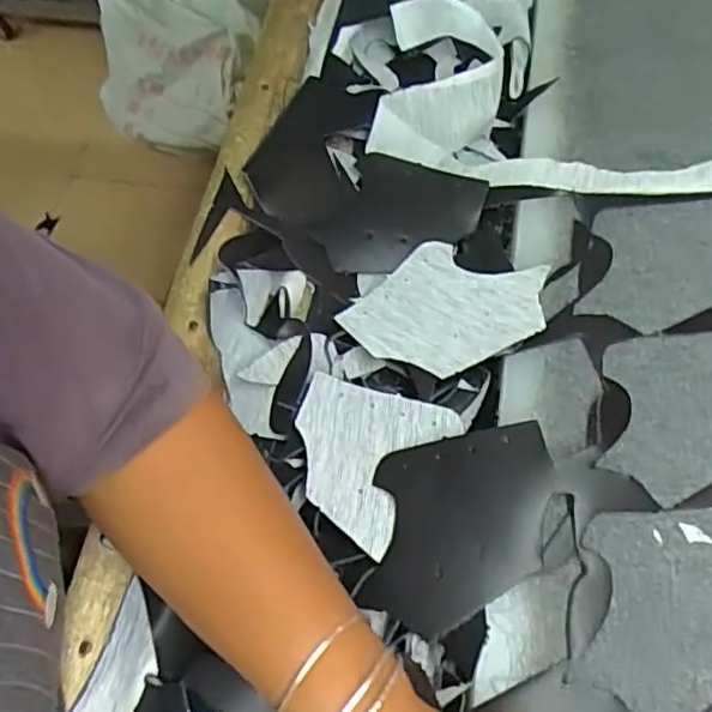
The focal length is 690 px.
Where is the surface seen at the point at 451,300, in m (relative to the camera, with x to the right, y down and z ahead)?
(0.067, -0.039, 0.482)

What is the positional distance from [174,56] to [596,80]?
117.5 centimetres

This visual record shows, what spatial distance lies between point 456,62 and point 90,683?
1.822 feet

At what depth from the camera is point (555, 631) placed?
37.7 cm

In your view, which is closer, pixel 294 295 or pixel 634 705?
pixel 634 705

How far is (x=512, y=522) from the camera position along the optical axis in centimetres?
39.3

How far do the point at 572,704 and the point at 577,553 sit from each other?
80 millimetres

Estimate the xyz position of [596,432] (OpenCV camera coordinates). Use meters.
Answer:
(0.148, 0.047, 0.422)

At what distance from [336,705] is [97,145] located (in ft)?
5.539

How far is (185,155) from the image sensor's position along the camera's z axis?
1.672 metres

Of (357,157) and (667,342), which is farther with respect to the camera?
(357,157)

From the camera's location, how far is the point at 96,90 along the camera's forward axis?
163.7cm

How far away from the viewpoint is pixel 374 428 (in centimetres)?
43.6

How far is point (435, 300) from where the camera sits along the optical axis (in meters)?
0.484

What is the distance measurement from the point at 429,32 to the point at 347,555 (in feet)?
1.443

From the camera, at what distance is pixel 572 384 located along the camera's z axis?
449 millimetres

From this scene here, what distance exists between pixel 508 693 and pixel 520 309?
0.779 ft

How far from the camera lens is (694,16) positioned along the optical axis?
26.41 inches

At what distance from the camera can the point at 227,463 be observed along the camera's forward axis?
335 mm

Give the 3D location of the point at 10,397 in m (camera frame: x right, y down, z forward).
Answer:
(-0.139, 0.017, 0.276)

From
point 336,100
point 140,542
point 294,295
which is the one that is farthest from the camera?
point 336,100

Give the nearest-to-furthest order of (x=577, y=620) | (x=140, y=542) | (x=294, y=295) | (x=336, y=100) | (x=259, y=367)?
1. (x=140, y=542)
2. (x=577, y=620)
3. (x=259, y=367)
4. (x=294, y=295)
5. (x=336, y=100)

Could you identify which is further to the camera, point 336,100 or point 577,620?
point 336,100
